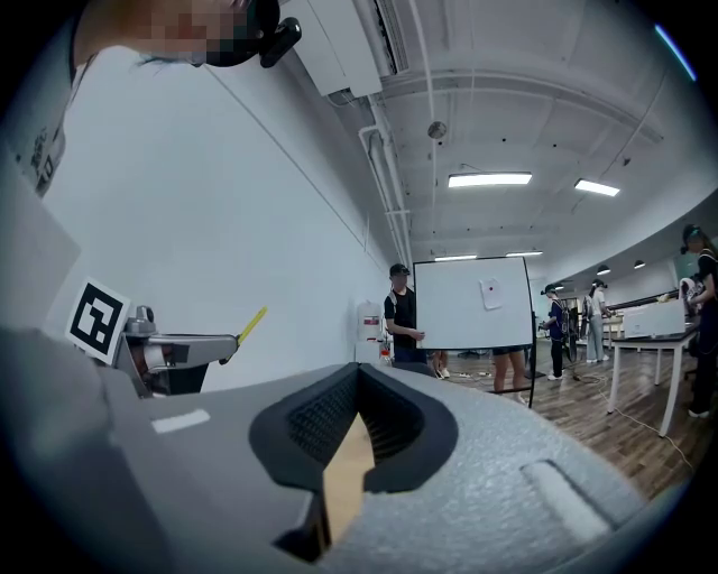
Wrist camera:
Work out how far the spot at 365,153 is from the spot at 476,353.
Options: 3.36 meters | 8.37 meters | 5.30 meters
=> 5.30 meters
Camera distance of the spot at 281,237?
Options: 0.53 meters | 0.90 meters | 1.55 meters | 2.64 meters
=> 0.90 meters
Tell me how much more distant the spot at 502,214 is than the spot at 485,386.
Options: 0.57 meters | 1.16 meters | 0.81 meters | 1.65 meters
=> 1.16 meters
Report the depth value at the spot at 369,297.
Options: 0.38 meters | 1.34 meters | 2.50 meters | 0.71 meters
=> 2.50 meters
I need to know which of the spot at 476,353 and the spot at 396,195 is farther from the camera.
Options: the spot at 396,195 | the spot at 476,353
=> the spot at 476,353
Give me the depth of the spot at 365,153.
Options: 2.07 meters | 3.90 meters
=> 2.07 meters
